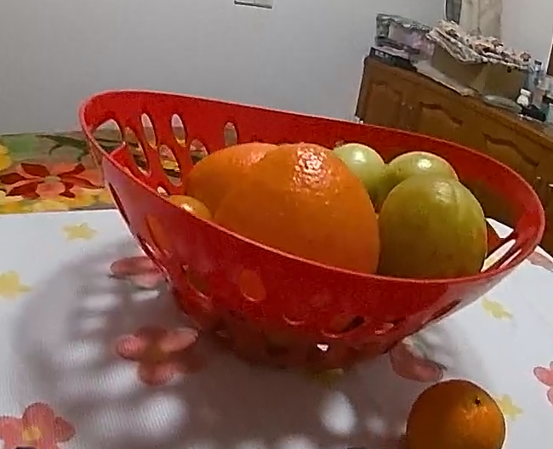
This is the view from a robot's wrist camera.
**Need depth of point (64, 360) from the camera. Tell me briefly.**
It's 9.0 inches away.

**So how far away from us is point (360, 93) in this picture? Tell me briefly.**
Looks like 97.0 inches.

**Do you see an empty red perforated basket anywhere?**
no

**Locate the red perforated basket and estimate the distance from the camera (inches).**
(327, 301), 7.5 inches

